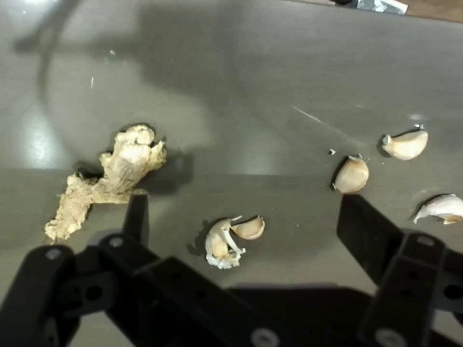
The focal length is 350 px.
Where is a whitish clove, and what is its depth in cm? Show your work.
Pixel: (444, 208)
Edges: (440, 193), (440, 218)
Size in pixels = 218 − 193 = 25 px
Real size ≈ 2.0 cm
Distance from the camera = focal length × real size ÷ size in pixels = 350 × 2.0 ÷ 25 = 28.0 cm
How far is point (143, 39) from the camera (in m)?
0.219
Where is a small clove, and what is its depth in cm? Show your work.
Pixel: (249, 228)
Edges: (236, 234), (265, 223)
Size in pixels = √((265 − 236)² + (234 − 223)²) = 31 px
Real size ≈ 2.3 cm
Distance from the camera = focal length × real size ÷ size in pixels = 350 × 2.3 ÷ 31 = 26.0 cm
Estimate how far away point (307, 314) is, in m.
0.086
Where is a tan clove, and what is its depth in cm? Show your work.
Pixel: (352, 174)
Edges: (344, 193), (361, 158)
Size in pixels = √((361 − 344)² + (193 − 158)²) = 39 px
Real size ≈ 2.9 cm
Distance from the camera = focal length × real size ÷ size in pixels = 350 × 2.9 ÷ 39 = 26.0 cm
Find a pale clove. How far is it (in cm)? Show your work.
Pixel: (405, 145)
Edges: (384, 151), (428, 139)
Size in pixels = √((428 − 384)² + (151 − 139)²) = 46 px
Real size ≈ 3.4 cm
Distance from the camera = focal length × real size ÷ size in pixels = 350 × 3.4 ÷ 46 = 25.9 cm
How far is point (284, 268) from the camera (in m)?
0.301
